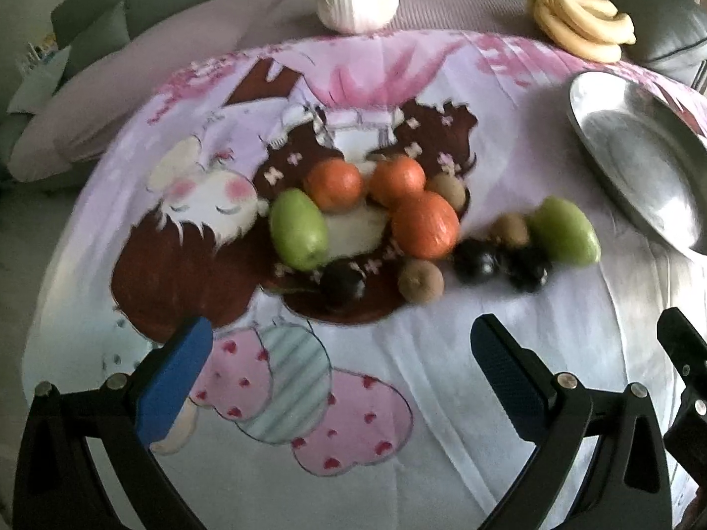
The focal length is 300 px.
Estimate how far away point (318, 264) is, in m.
0.194
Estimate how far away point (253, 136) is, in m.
0.261
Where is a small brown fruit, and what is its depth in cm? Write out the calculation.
Location: (420, 283)
Opposite edges: (398, 282), (444, 282)
Size in the image = 444 - 398 = 46 px
Real size ≈ 2.6 cm
Depth = focal length * real size / size in the image = 300 * 2.6 / 46 = 17.0 cm
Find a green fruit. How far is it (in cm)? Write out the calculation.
Location: (299, 232)
Opposite edges: (290, 189), (306, 271)
Size in the image = sqrt((306 - 290)^2 + (271 - 189)^2) = 84 px
Real size ≈ 5.6 cm
Depth = focal length * real size / size in the image = 300 * 5.6 / 84 = 20.0 cm
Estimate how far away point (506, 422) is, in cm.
12.5
